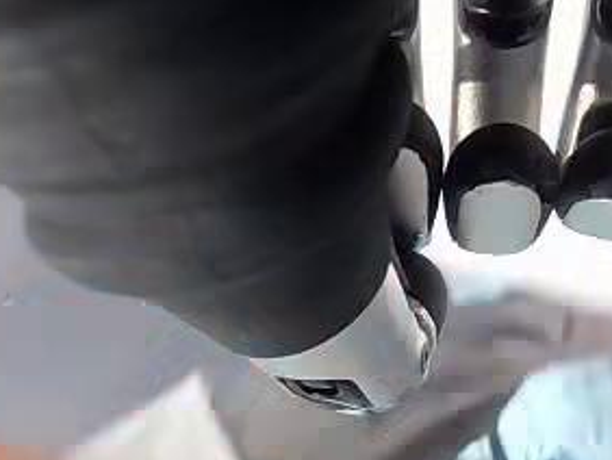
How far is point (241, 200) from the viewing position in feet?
0.197

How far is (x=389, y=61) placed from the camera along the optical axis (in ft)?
0.207

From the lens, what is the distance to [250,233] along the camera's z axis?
0.063 m

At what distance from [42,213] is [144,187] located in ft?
0.035

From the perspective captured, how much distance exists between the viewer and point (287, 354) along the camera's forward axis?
0.273 feet

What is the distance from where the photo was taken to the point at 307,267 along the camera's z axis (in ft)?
0.227

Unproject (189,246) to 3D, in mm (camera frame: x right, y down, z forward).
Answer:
(-10, 2, 63)

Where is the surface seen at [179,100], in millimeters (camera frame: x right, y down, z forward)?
(-9, -9, 52)

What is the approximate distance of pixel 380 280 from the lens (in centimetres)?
8.5

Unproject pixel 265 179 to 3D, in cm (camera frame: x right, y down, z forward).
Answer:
(-0.3, -0.4, 5.9)

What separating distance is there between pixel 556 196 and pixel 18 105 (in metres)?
0.089

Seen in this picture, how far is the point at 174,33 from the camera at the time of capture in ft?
0.159

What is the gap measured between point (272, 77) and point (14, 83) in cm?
1.8

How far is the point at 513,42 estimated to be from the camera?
0.111 m

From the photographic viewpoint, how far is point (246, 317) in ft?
0.242

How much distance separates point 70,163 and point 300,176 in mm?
19
